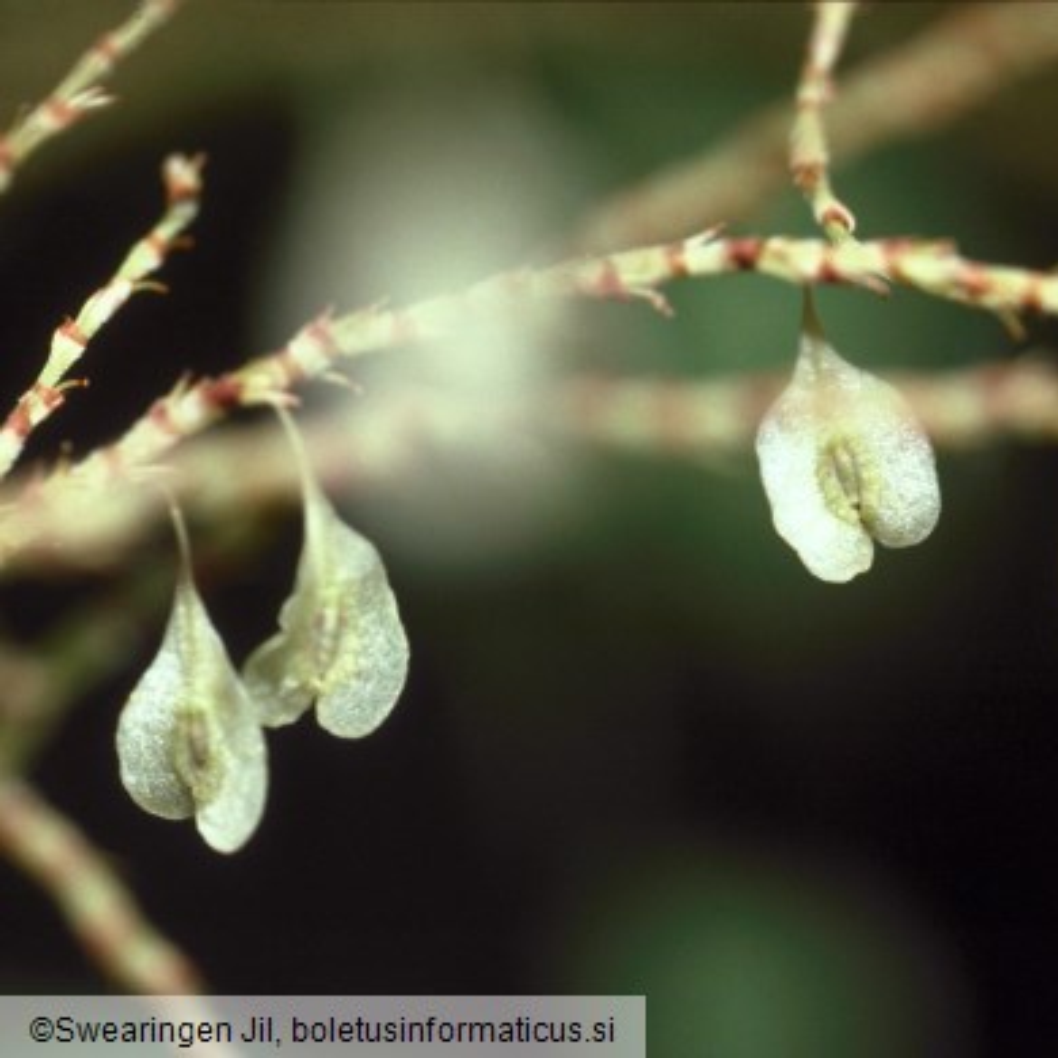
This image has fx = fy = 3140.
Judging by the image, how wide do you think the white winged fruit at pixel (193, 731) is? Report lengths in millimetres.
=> 4mm
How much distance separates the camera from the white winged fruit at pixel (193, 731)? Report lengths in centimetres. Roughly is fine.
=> 10cm
